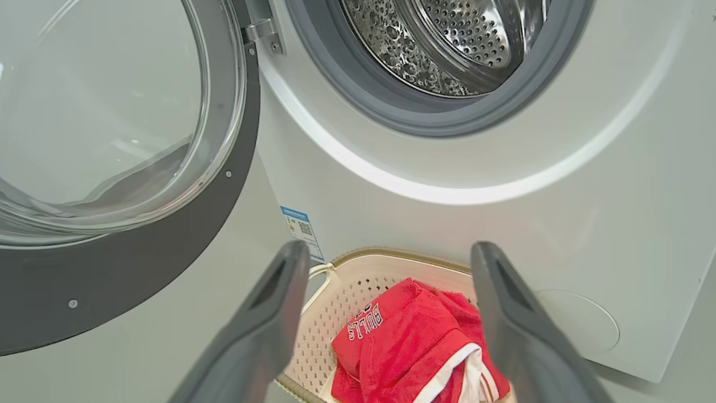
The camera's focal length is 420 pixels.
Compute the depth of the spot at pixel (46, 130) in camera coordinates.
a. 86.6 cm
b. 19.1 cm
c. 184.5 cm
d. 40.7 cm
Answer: d.
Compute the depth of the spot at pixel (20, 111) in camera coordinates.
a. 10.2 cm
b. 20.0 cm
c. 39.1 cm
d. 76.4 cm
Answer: c.
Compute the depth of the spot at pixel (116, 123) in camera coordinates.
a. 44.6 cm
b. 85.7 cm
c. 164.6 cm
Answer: a.
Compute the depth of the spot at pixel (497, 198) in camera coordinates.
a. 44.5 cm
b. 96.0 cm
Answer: a.
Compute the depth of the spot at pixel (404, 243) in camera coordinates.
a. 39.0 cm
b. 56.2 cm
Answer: b.
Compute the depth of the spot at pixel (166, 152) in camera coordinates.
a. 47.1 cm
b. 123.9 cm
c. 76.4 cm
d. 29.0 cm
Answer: a.
